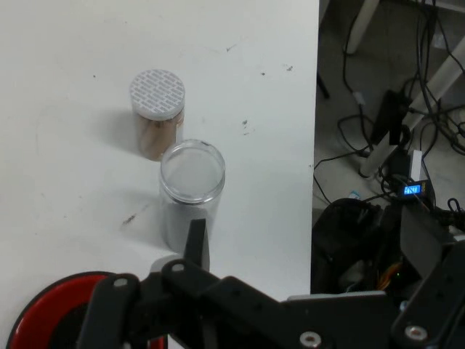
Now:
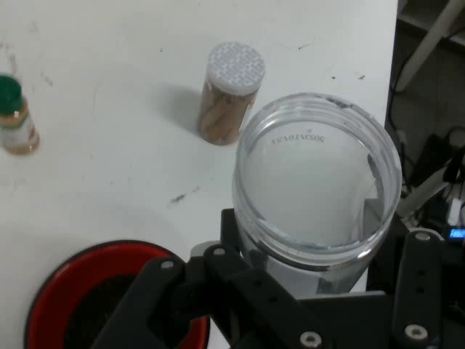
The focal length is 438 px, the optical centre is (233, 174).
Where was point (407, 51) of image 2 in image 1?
[354, 12]
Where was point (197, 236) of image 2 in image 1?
[151, 251]
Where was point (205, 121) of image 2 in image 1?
[143, 142]
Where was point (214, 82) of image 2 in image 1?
[139, 112]
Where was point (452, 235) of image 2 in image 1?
[406, 192]
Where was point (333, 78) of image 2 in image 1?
[263, 74]
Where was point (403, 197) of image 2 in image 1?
[366, 156]
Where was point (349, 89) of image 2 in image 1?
[279, 81]
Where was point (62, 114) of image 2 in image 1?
[8, 158]
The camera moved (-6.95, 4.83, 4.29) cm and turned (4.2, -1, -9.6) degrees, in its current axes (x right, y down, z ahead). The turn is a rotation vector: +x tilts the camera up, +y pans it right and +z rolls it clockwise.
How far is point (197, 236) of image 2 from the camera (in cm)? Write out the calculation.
Same point in image 1: (151, 251)
Lens distortion: small
With the camera's turn undone = (151, 251) rotated by (-4.2, 1, 9.6) degrees = (143, 270)
Disparity in x = 143 - 197 = -54 px
Pixels from centre = 143 - 233 = -90 px
Depth = (focal length * move right - pixels from centre * move ahead) / disparity = (438 * (-6.95) - (-90) * 4.29) / (-54) = (-3044.1 - (-386.1)) / (-54) = -2658 / (-54) = 49.2 cm
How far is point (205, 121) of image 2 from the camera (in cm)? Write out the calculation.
Same point in image 1: (143, 142)
Lens distortion: small
With the camera's turn undone = (143, 142) rotated by (-4.2, 1, 9.6) degrees = (155, 160)
Disparity in x = 155 - 205 = -50 px
Pixels from centre = 155 - 233 = -78 px
Depth = (focal length * move right - pixels from centre * move ahead) / disparity = (438 * (-6.95) - (-78) * 4.29) / (-50) = (-3044.1 - (-334.62)) / (-50) = -2709.48 / (-50) = 54.2 cm
